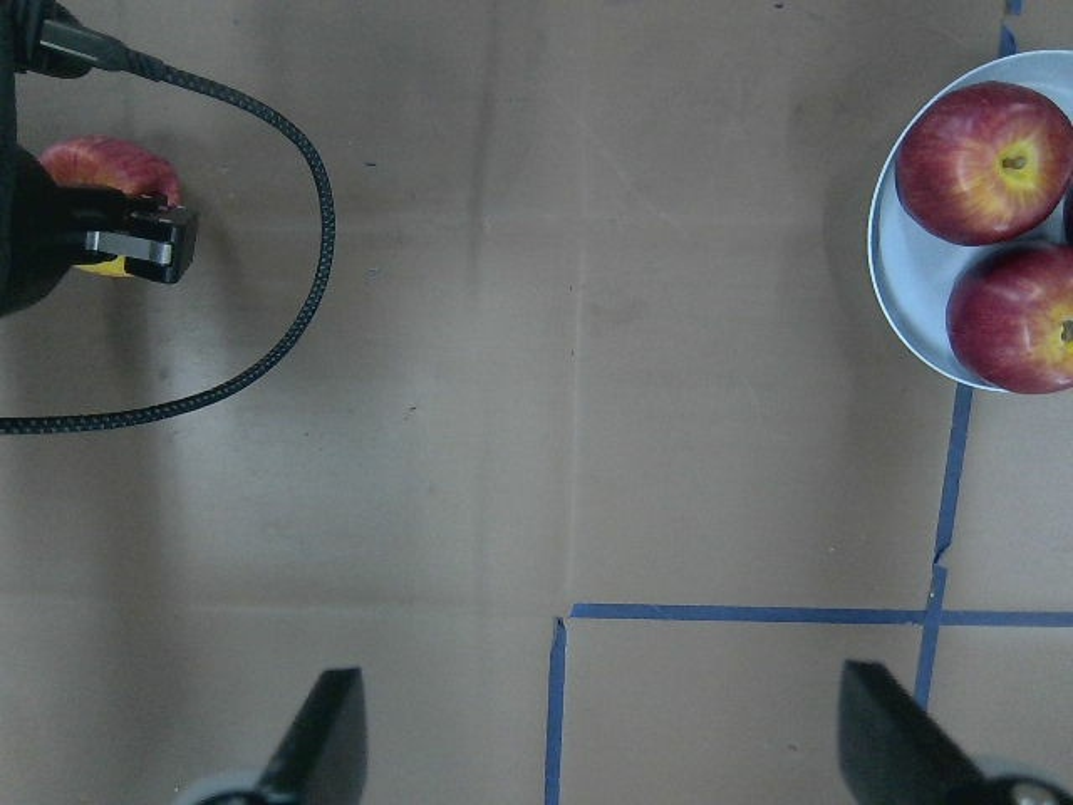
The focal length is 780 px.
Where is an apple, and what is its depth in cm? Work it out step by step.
Location: (984, 160)
Edge pixels: (984, 83), (984, 244)
Size in pixels = 244 - 83 = 161 px
Real size: about 7.7 cm
Distance = focal length * real size / size in pixels = 780 * 7.7 / 161 = 37.3 cm
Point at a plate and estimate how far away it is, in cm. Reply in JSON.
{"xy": [914, 264], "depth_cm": 43.8}
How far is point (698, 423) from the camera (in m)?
0.466
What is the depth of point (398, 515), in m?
0.477
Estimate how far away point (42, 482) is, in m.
0.473
